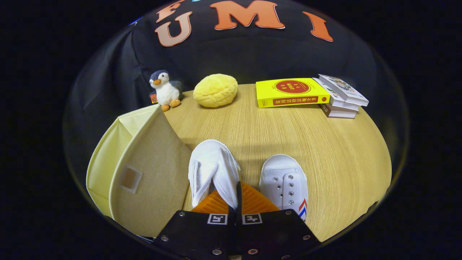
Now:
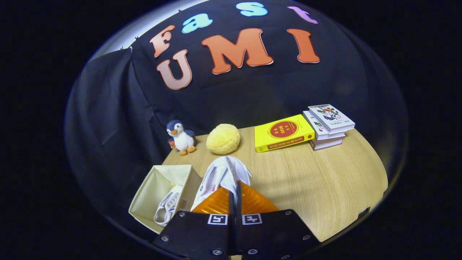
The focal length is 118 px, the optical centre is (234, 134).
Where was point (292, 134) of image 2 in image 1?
[304, 92]
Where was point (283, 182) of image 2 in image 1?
[296, 147]
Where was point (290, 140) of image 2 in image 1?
[301, 98]
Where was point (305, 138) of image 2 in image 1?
[319, 100]
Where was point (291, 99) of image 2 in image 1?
[300, 63]
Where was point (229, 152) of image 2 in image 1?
[222, 105]
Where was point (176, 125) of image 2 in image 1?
[161, 74]
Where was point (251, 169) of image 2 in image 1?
[250, 126]
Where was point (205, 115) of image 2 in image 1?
[197, 70]
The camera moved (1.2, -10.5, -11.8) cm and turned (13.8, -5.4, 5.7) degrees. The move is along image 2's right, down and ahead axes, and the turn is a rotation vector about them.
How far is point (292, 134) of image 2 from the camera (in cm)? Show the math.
In image 1: (304, 92)
Lens distortion: too large to triangulate
Estimated depth ≈ 45.0 cm
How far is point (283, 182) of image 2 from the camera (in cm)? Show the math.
In image 1: (296, 147)
Lens distortion: too large to triangulate
Estimated depth ≈ 34.7 cm
